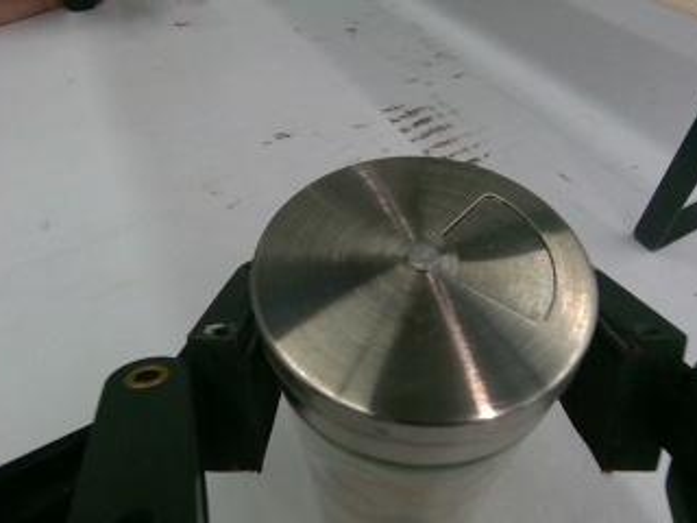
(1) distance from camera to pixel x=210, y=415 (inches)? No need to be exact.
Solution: approx. 3 inches
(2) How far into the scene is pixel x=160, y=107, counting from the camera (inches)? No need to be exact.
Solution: approx. 12 inches
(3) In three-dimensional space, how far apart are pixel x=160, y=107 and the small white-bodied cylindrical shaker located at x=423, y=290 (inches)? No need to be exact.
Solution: approx. 11 inches
